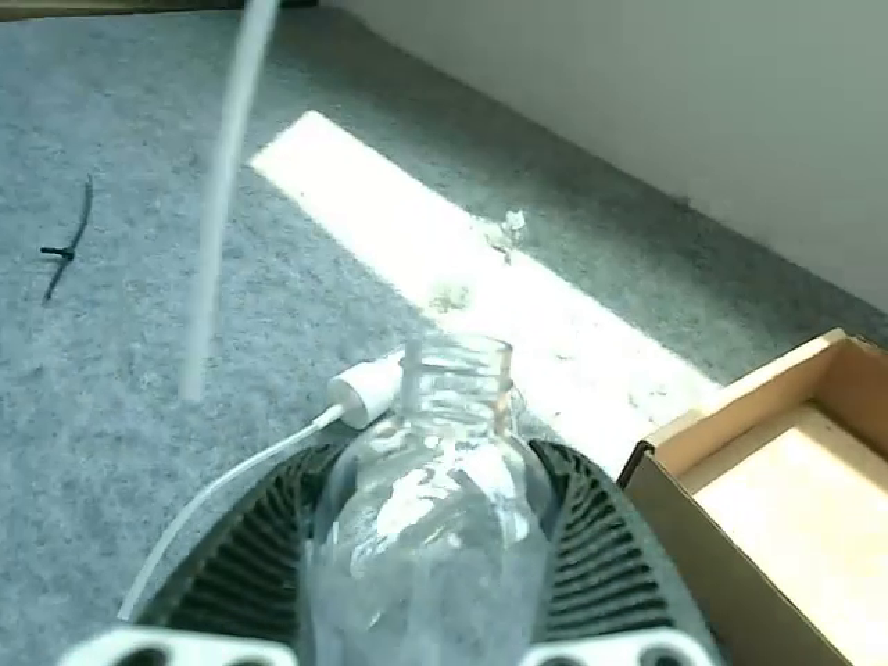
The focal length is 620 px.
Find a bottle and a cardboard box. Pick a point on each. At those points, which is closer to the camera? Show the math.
Bottle: at (430, 547), depth: about 9.7 cm
Cardboard box: at (759, 489), depth: about 26.5 cm
Comparison: 9.7 < 26.5
Answer: bottle
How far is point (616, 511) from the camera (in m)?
0.10
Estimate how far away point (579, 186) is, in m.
0.46
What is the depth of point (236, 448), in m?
0.24
